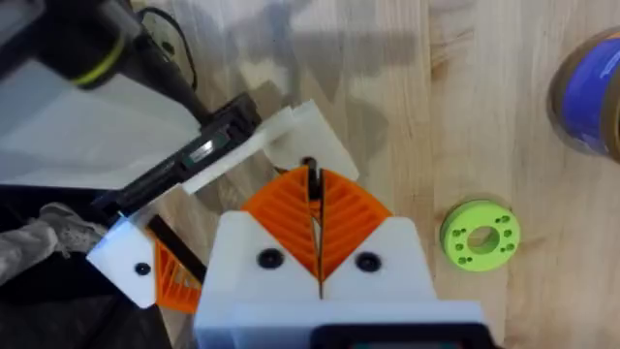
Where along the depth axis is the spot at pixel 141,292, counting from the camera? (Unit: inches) 9.3 inches
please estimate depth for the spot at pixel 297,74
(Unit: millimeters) 366 millimeters
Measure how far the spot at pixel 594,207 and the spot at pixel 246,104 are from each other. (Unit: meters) 0.439 meters
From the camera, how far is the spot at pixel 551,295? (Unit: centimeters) 46.2 centimeters
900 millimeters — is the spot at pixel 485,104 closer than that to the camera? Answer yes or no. yes
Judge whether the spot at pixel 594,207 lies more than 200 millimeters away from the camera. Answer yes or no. yes
